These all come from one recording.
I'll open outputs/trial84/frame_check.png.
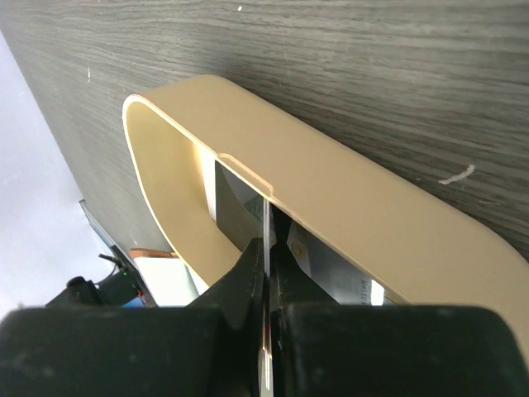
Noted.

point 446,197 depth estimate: 108 mm
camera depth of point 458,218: 97 mm
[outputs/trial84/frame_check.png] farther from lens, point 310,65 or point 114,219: Point 114,219
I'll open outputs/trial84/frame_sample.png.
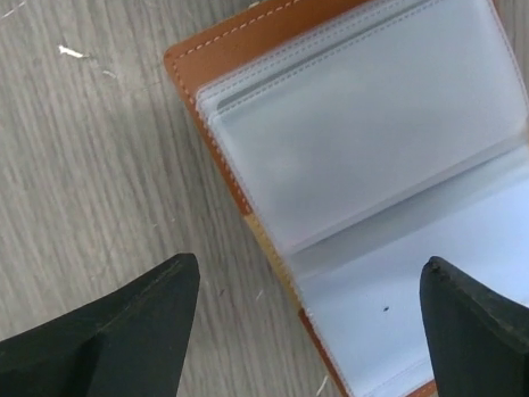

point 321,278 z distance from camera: 169 mm
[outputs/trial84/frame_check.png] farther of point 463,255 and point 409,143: Point 409,143
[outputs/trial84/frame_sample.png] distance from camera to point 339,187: 160 mm
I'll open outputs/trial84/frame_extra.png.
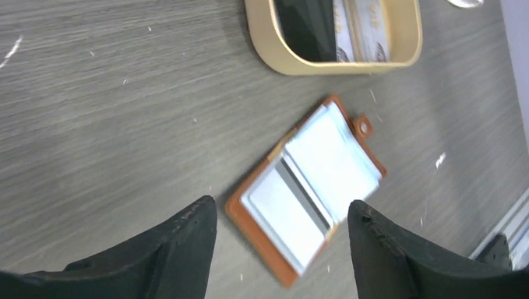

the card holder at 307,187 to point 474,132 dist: 338 mm
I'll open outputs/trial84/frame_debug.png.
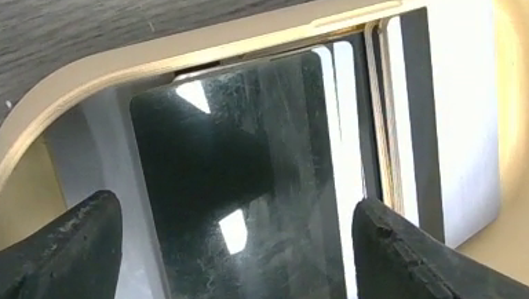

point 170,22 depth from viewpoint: 163 mm
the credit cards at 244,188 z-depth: 160 mm
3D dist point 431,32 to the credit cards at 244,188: 69 mm
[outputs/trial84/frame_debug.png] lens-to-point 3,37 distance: 145 mm
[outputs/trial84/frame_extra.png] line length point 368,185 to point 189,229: 256 mm
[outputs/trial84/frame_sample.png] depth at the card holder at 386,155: 158 mm
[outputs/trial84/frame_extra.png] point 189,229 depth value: 109 mm
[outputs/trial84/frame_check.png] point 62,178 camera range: 846 mm
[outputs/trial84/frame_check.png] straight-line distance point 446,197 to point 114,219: 606 mm
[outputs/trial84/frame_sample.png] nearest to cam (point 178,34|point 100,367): Point 100,367
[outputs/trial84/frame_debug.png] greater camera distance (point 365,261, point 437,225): Point 437,225
